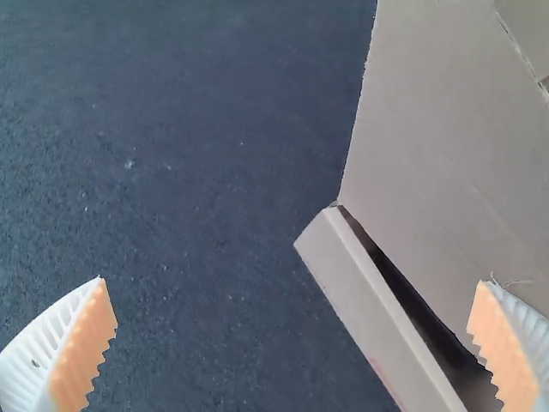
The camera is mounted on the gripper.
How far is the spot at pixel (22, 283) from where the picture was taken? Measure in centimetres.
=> 23.0
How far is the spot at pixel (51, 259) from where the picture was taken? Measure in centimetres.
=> 23.7
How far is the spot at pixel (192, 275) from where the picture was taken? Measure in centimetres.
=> 24.8
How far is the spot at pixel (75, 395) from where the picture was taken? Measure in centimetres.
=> 9.3
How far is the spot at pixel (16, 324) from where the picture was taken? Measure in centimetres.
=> 22.4
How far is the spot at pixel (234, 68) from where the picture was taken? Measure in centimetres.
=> 27.8
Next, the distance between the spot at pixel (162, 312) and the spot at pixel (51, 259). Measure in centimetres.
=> 7.3
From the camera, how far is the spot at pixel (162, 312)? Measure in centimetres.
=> 24.1
